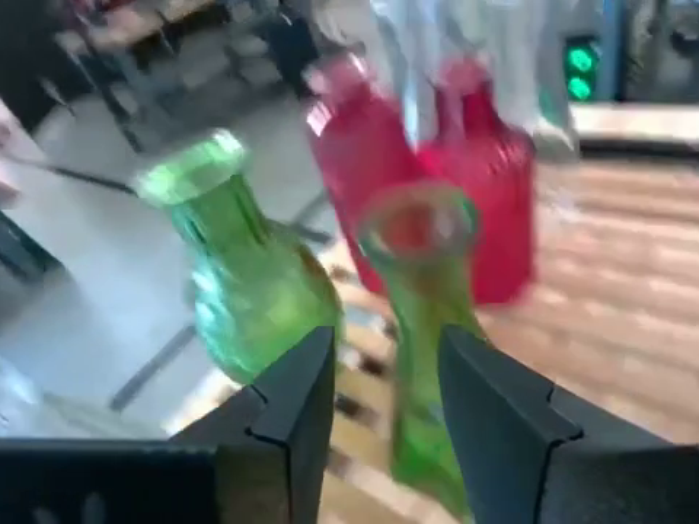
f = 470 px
| TCP to the round green vase at pixel <245, 277> along tool axis | 93 mm |
| end effector lateral offset to the round green vase at pixel <245, 277> | left by 55 mm |
